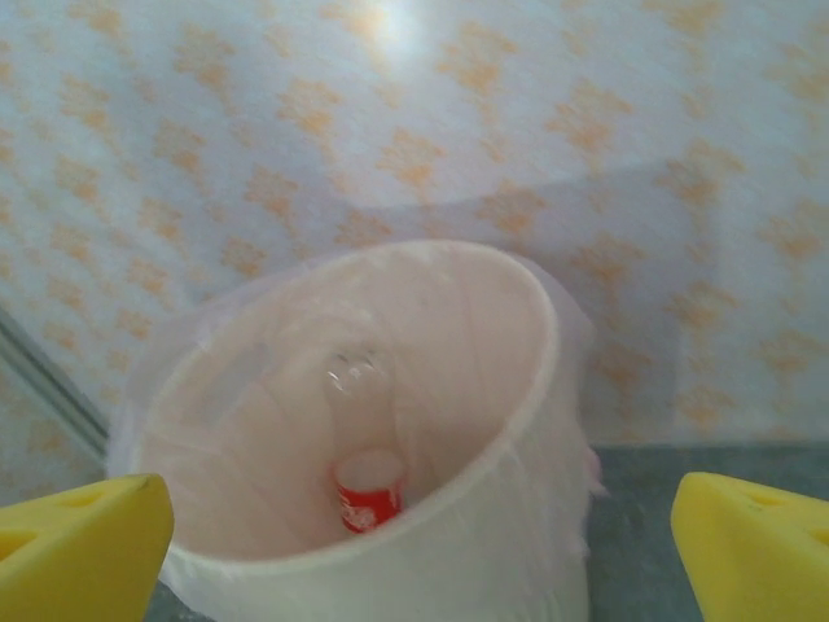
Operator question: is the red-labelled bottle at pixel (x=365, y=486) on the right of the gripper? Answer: No.
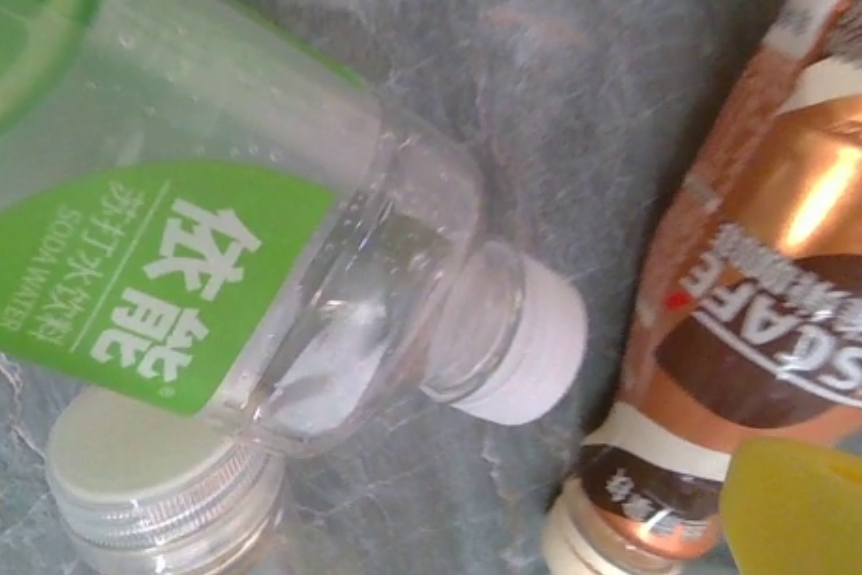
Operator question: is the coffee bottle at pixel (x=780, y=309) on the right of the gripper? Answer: Yes.
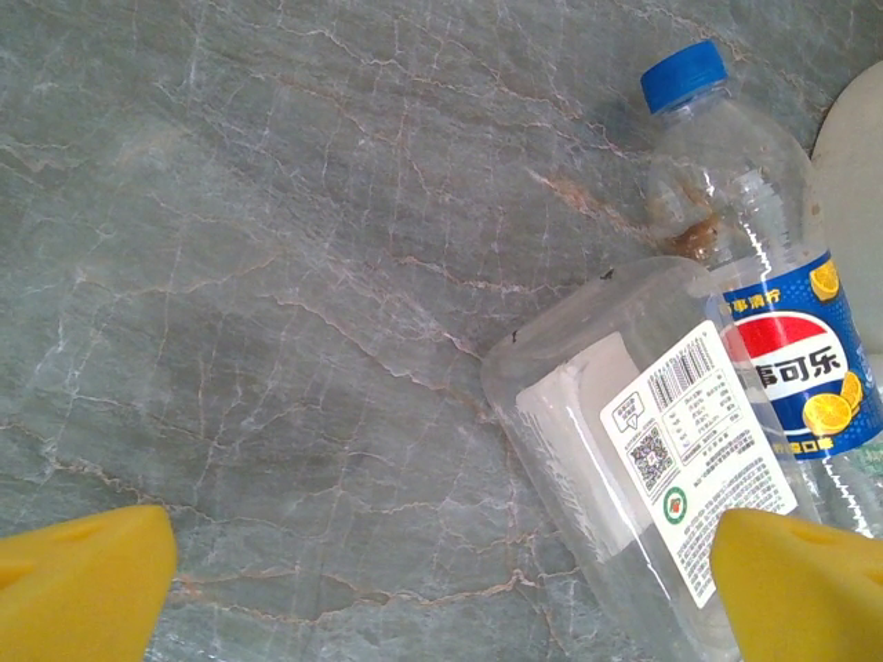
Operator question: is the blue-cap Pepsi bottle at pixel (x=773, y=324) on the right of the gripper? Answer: Yes.
